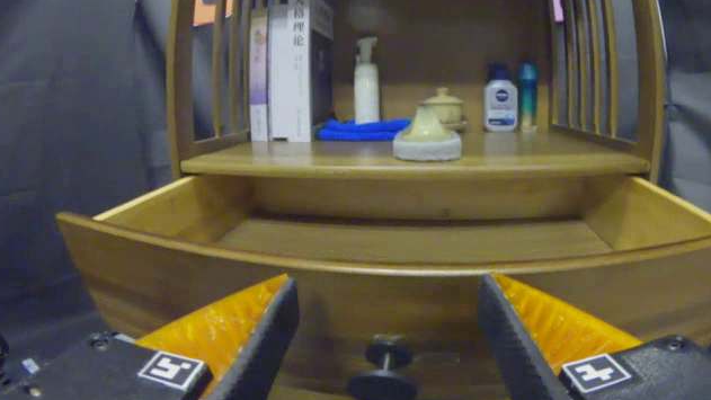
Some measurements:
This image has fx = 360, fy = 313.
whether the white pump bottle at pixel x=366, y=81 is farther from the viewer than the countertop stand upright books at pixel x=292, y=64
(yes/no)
Yes.

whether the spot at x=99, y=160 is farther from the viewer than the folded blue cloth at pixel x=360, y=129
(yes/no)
Yes.

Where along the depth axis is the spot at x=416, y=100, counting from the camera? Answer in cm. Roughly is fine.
66

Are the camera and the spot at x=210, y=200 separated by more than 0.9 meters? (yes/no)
No.

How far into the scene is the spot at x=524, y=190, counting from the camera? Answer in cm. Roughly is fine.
47

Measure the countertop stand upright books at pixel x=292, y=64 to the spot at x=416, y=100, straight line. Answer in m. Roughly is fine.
0.26

